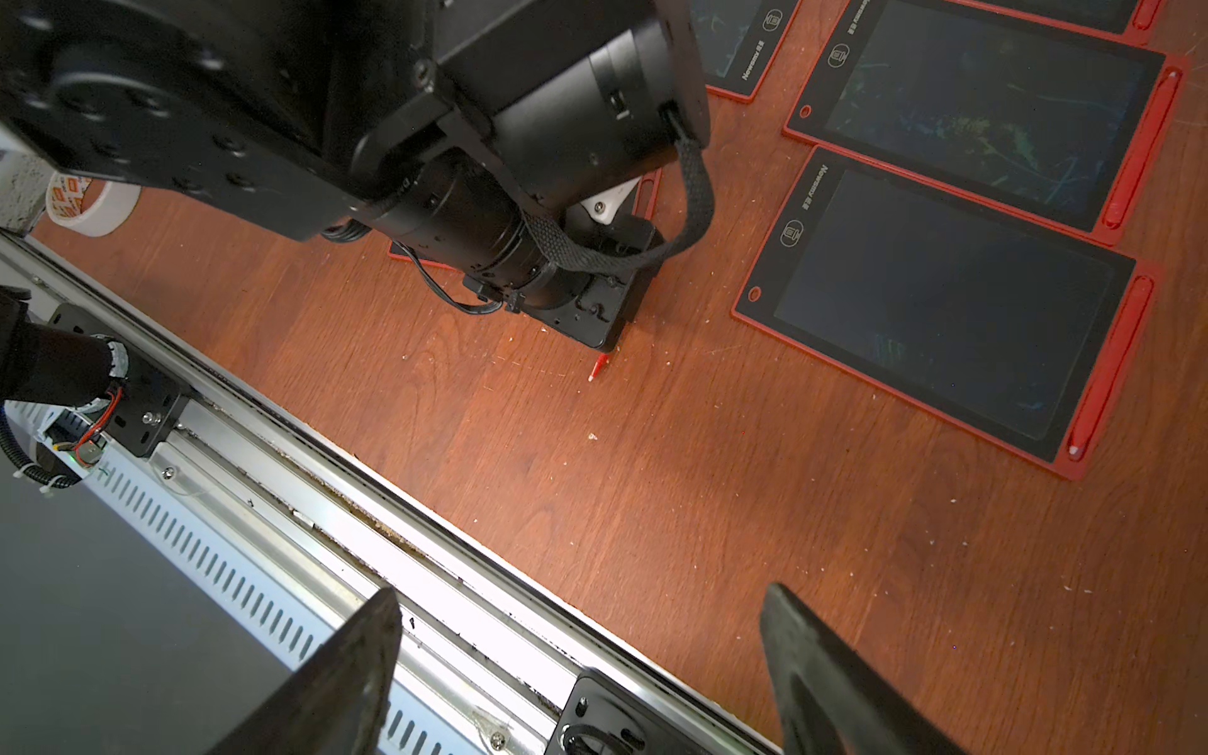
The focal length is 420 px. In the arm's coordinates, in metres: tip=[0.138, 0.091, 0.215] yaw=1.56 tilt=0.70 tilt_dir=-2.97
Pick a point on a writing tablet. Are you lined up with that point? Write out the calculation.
Writing tablet: pixel (740, 29)
Spot straight below the gripper: (635, 521)
Gap right in the image ≈ 0.092 m
Gap up in the image ≈ 0.364 m
Image right, in the arm's axes = (cos(yaw), sin(yaw)) = (cos(1.56), sin(1.56)) = (0.011, 1.000)
Image up, in the arm's axes = (-sin(yaw), cos(yaw)) = (-1.000, 0.011)
Move = gap right × image right + gap up × image up = 0.092 × (0.011, 1.000) + 0.364 × (-1.000, 0.011) = (-0.363, 0.096) m
Target = tip + move = (0.138, 0.091) + (-0.363, 0.096) = (-0.225, 0.187) m
Distance to move = √((-0.363)² + 0.096²) = 0.375 m
Lined up (within 0.02 m)? 0.375 ≥ 0.02, so no
